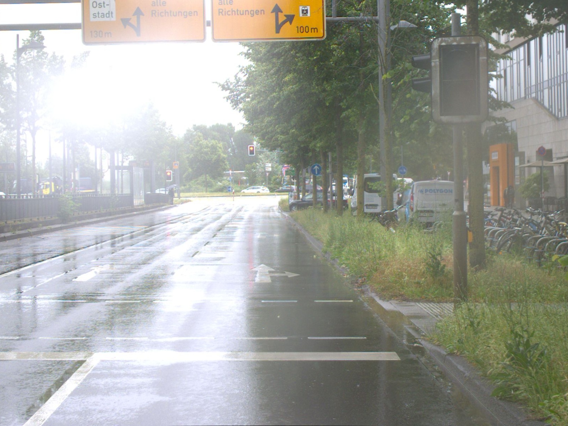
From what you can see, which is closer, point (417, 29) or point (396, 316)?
point (396, 316)

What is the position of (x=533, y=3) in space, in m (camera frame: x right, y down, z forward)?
(3.62, -3.03, 17.71)

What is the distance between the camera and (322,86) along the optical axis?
127 feet

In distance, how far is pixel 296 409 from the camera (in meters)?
32.3

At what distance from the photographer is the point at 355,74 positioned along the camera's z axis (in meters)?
38.2

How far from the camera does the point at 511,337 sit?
9646 millimetres

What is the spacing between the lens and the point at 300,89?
3881 cm

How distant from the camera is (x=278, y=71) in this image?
45167mm

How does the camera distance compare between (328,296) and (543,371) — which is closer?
(543,371)

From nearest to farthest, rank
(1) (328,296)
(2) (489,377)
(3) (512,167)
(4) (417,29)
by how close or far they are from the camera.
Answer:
(2) (489,377)
(4) (417,29)
(1) (328,296)
(3) (512,167)

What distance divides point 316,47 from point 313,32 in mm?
6712

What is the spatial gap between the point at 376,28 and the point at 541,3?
14183 mm

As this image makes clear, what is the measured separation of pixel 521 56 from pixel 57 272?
16.5 m

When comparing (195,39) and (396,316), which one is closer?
(396,316)

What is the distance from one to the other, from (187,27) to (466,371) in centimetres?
2316

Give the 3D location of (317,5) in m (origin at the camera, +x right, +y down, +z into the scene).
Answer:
(0.88, -5.37, 31.78)

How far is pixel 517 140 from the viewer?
78.9m

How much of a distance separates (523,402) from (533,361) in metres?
0.29

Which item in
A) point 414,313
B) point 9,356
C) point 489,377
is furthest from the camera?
point 414,313

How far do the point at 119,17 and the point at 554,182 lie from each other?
40339mm

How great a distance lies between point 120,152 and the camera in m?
72.2

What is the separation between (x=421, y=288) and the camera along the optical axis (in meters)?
16.2

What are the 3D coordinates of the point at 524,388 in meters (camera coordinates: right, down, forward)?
(1.59, 1.15, 8.07)
